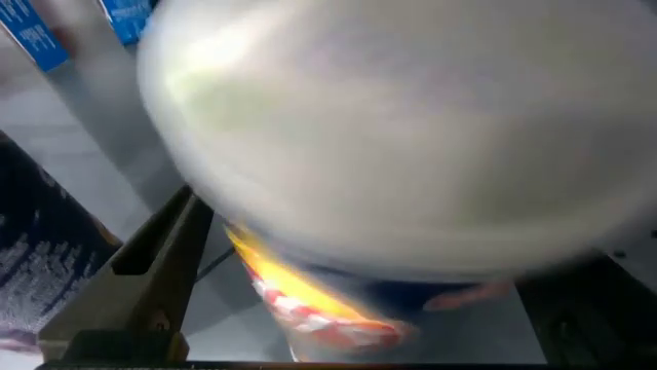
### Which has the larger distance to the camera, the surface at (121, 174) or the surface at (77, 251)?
The surface at (121, 174).

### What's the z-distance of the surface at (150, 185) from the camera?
About 28.9cm.

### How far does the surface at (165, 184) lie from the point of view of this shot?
About 29.0cm.

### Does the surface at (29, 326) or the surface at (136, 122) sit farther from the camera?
The surface at (136, 122).

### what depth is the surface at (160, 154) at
About 30.9cm.

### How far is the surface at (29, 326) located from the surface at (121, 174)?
About 18.9cm.

